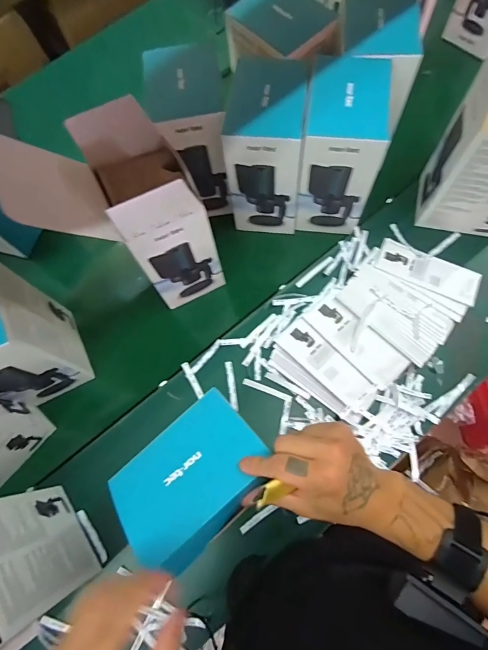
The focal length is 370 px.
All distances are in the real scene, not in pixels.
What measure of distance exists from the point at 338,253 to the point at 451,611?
560mm

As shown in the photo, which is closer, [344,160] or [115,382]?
[344,160]

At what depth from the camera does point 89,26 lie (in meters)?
0.985

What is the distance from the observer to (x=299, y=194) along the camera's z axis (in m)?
0.639

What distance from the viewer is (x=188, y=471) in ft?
1.143

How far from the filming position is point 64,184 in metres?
0.506

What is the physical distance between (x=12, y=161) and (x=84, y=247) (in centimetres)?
36.3

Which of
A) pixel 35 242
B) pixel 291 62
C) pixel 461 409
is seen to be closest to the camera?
pixel 291 62

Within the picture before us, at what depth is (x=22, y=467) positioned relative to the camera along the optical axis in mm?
633

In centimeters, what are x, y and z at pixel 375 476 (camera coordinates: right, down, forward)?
(11.7, 13.6, 31.7)

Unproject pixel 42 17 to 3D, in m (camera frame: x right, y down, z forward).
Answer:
(-0.555, -0.843, 1.046)

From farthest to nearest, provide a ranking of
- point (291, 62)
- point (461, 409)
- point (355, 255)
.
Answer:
point (461, 409) → point (355, 255) → point (291, 62)

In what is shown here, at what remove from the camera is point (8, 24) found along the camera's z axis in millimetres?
876

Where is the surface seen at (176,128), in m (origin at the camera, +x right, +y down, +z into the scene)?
(-0.101, -0.292, 0.561)

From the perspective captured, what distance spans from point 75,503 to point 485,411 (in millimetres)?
1200

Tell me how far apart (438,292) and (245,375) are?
0.368 m

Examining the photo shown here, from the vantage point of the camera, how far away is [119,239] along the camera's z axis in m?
0.491

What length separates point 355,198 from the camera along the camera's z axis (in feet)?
2.063

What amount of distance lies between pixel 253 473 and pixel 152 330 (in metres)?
0.487

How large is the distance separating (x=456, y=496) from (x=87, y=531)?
0.735m

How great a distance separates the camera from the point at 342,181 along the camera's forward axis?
1.931ft

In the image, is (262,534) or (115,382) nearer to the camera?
(262,534)

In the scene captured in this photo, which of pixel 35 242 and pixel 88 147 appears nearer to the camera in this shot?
pixel 88 147
